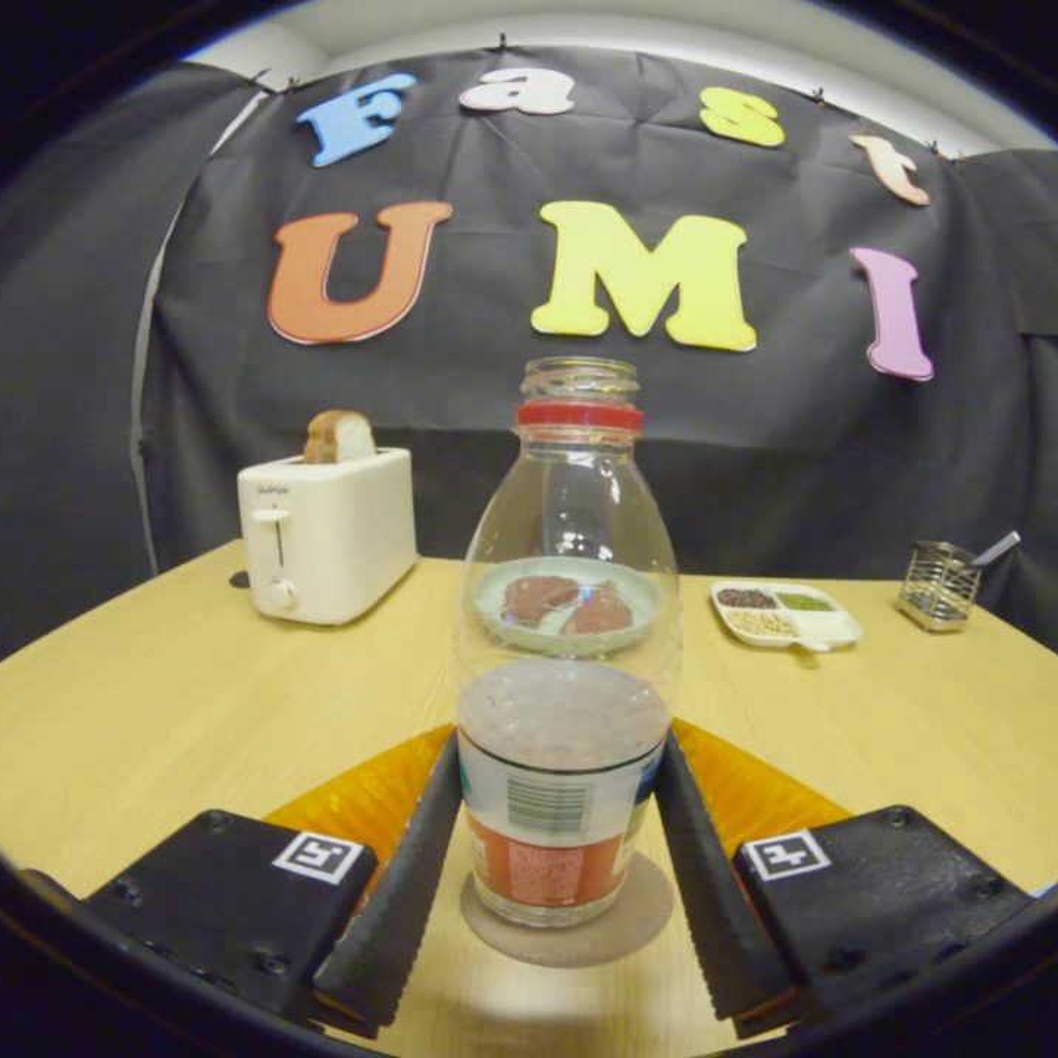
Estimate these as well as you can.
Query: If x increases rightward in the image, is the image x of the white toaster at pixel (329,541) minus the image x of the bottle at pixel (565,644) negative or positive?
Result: negative
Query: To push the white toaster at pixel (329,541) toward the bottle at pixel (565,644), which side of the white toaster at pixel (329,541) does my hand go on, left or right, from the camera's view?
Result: left
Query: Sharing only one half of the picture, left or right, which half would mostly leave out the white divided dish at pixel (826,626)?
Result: left
